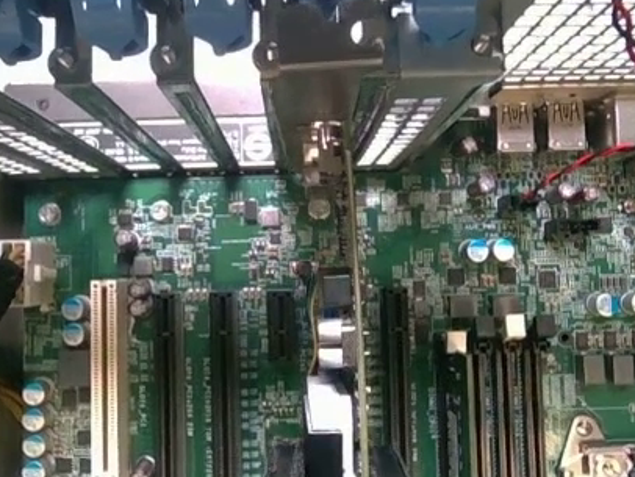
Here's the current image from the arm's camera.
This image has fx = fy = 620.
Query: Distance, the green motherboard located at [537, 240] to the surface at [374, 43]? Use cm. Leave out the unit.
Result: 13.6
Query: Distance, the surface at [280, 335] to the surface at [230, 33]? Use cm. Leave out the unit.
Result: 13.2
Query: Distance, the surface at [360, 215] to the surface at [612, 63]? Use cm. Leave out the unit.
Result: 9.4
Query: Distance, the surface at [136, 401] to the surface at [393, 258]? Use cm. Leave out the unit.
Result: 10.6
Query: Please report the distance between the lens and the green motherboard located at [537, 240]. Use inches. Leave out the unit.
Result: 9.1
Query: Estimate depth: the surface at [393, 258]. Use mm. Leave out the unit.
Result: 228
